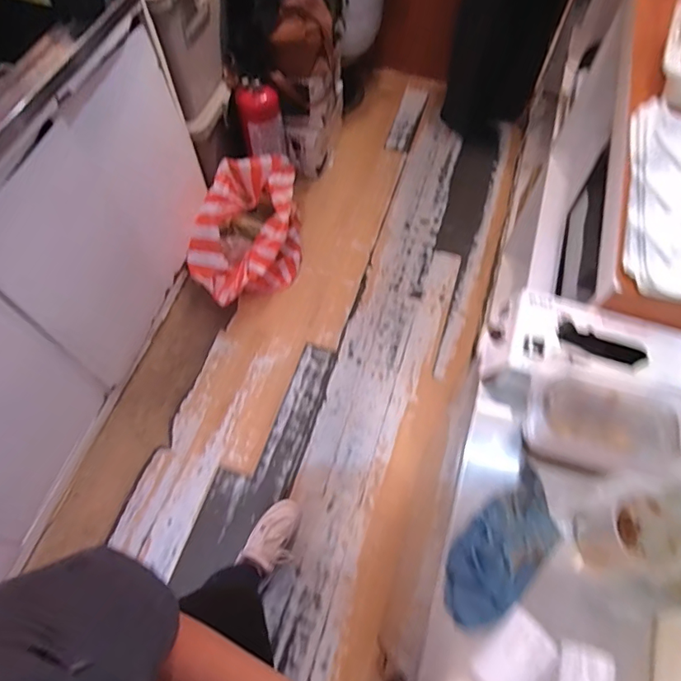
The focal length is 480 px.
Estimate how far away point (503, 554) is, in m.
0.514
